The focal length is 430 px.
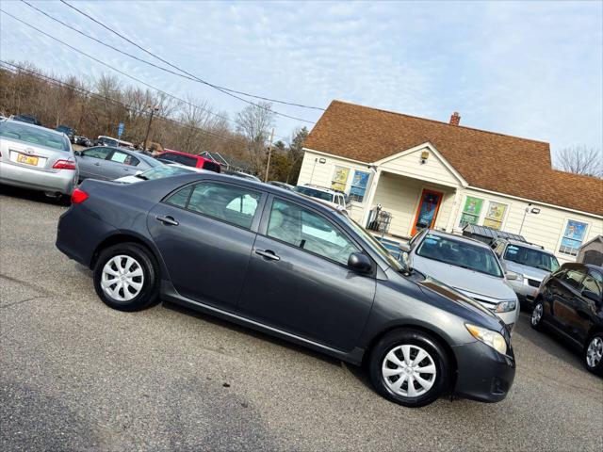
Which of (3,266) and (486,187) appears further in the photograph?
(486,187)

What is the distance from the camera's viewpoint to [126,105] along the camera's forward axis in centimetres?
6397

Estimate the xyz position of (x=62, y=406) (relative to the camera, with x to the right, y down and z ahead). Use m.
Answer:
(-1.53, 1.15, 2.72)

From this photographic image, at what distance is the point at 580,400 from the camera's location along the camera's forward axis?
5059 mm

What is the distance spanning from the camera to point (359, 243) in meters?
3.98

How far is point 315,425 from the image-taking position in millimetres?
3129

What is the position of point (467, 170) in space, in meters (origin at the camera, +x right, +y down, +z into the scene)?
(8.00, -2.65, 20.45)

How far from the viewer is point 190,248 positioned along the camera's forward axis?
4.09 metres

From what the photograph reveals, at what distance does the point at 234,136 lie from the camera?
73562 mm

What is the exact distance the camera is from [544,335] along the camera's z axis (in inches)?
333

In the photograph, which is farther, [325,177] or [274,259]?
[325,177]

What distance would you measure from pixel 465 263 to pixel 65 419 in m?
6.57

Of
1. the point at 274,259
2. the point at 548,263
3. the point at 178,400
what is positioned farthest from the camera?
the point at 548,263

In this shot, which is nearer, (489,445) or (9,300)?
(489,445)

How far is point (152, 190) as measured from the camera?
4383 mm

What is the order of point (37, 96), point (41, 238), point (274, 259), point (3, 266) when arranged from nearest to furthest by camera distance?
point (274, 259)
point (3, 266)
point (41, 238)
point (37, 96)

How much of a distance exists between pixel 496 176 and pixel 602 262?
6.35 metres

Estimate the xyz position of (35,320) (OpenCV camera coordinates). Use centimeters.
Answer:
(-237, 84, 379)

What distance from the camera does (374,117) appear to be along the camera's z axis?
2378 cm

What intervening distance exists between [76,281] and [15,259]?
95cm

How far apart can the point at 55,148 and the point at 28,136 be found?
50cm

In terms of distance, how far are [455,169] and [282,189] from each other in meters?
15.2

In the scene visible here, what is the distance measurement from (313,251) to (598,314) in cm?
537
